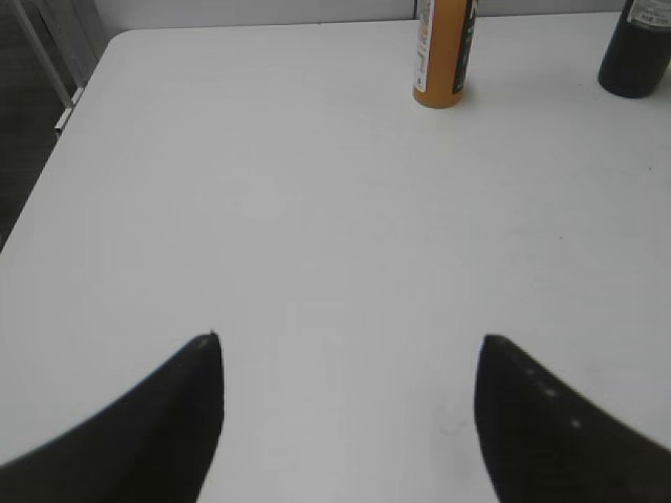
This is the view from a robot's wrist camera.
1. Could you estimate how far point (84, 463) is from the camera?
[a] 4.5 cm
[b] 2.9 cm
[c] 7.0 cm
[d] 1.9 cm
[c] 7.0 cm
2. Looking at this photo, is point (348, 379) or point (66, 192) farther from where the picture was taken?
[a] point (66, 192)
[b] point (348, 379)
[a] point (66, 192)
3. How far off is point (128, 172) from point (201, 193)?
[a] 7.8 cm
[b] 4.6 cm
[a] 7.8 cm
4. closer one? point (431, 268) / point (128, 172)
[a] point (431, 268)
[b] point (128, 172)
[a] point (431, 268)
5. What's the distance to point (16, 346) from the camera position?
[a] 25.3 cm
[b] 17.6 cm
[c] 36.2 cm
[c] 36.2 cm
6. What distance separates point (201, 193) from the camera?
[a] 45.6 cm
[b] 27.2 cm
[a] 45.6 cm
